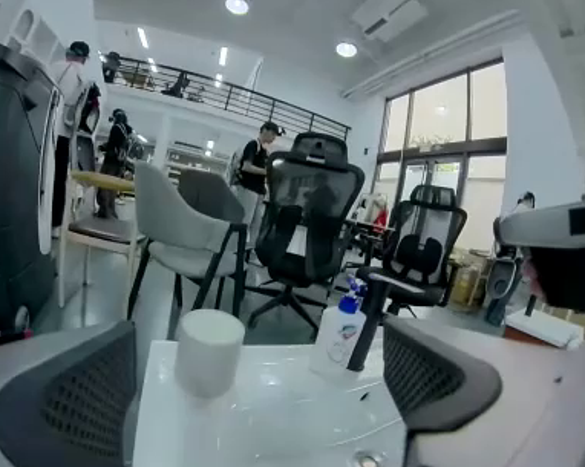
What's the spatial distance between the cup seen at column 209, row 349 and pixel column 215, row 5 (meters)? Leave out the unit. 6.99
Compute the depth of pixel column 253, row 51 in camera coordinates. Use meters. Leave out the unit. 4.96
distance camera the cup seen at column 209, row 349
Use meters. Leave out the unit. 0.26
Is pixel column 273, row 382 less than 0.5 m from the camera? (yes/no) yes
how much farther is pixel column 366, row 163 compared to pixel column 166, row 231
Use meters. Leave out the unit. 5.17
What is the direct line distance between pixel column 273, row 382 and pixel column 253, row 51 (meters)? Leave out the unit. 6.89
